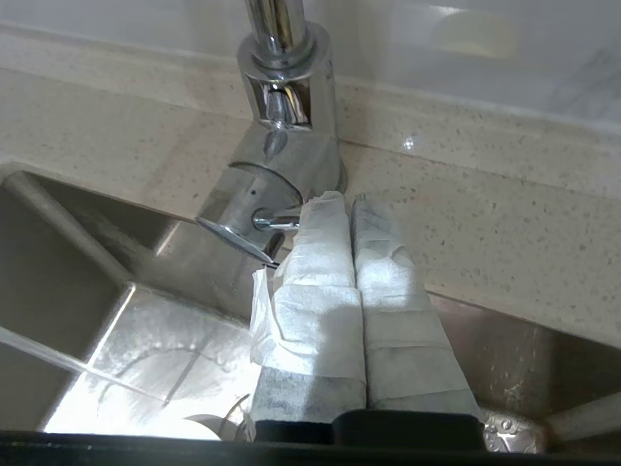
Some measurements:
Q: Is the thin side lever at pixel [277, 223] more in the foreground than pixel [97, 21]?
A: yes
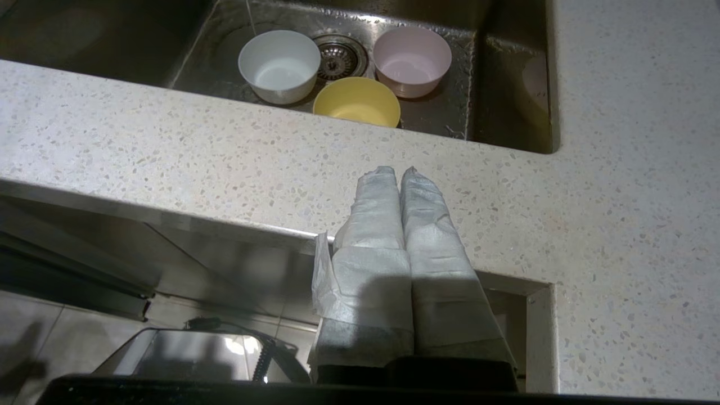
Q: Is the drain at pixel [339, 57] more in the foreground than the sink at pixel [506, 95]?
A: no
